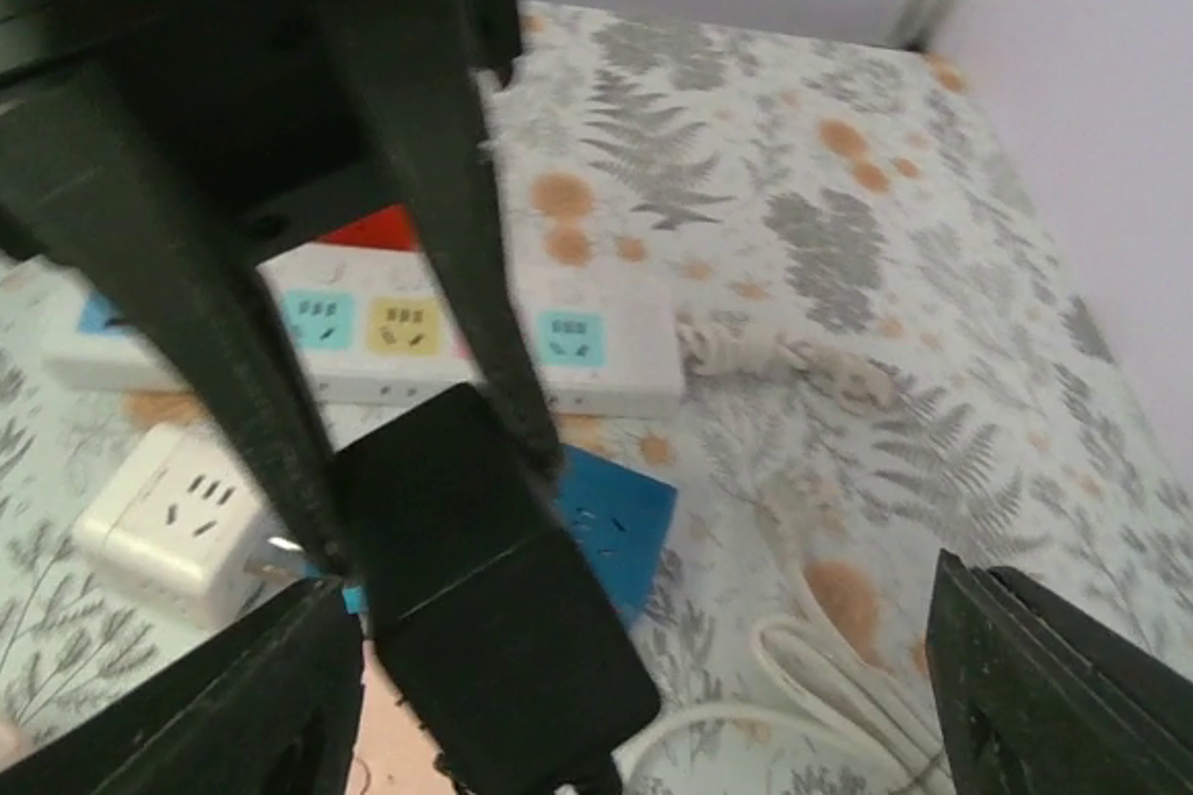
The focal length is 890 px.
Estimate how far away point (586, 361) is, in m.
0.456
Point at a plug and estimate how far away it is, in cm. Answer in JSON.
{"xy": [509, 662], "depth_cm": 10.5}
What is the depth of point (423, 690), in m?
0.103
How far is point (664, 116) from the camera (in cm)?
63.6
